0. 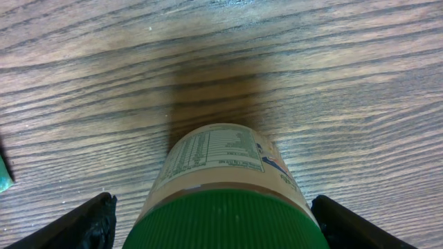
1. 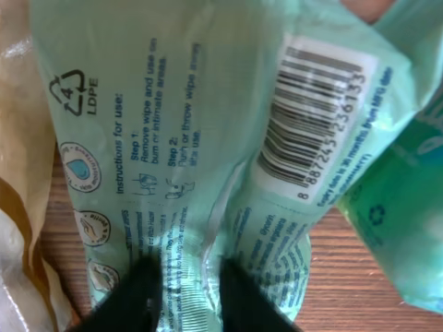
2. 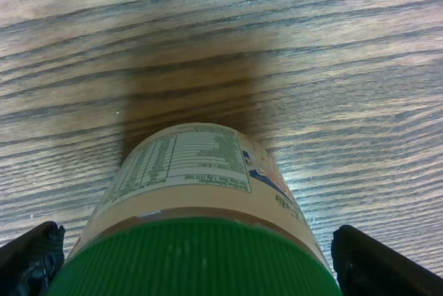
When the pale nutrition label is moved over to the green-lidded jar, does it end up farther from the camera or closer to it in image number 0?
closer

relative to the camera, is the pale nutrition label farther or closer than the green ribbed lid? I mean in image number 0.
farther

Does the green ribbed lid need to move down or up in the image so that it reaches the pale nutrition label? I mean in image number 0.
up

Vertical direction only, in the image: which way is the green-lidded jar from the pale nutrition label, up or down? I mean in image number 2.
down

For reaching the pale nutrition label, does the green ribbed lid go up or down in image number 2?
up

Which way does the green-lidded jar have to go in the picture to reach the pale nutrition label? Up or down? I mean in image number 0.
up

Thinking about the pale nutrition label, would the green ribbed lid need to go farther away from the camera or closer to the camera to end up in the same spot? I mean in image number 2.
farther

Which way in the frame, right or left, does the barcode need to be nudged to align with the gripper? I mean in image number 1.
left

